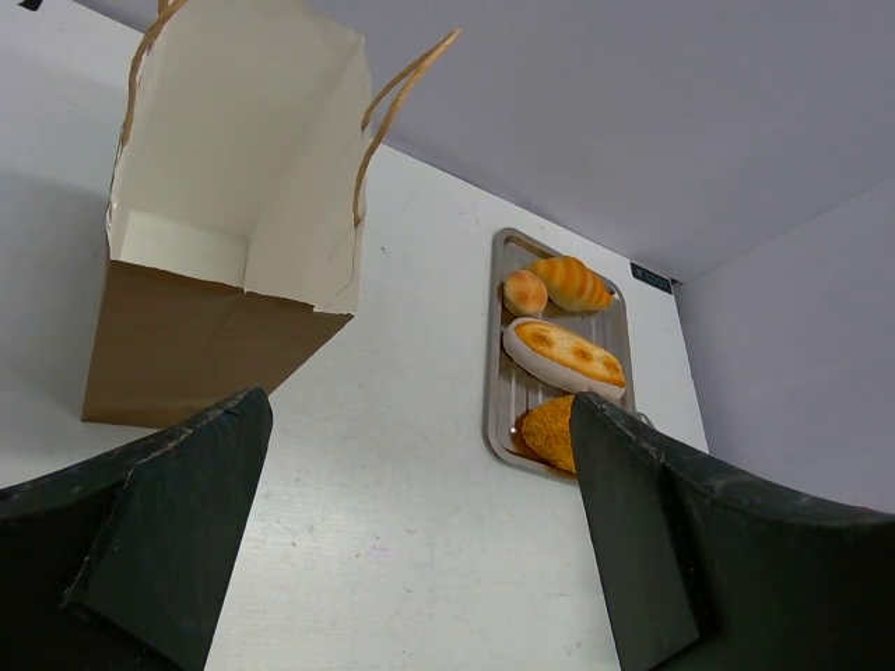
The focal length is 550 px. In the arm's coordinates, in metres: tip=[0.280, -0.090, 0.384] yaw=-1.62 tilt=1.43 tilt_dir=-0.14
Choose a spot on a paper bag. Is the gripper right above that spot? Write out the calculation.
Paper bag: pixel (234, 217)
Going straight down, the gripper lands at: (161, 559)
Gap right in the image ≈ -0.016 m (measured in the arm's xy plane; from this camera angle, the point appears right of the landing spot)
Gap up in the image ≈ 0.303 m
Image right, in the arm's axes = (cos(yaw), sin(yaw)) = (cos(-1.62), sin(-1.62)) = (-0.049, -0.999)
Image up, in the arm's axes = (-sin(yaw), cos(yaw)) = (0.999, -0.049)
Move = gap right · image right + gap up · image up = -0.016 · (-0.049, -0.999) + 0.303 · (0.999, -0.049) = (0.303, 0.001) m
Goal = tip + move = (0.280, -0.090) + (0.303, 0.001) = (0.583, -0.089) m
Distance to move = √(0.303² + 0.001²) = 0.303 m
Lined up (within 0.02 m)? 0.303 ≥ 0.02, so no
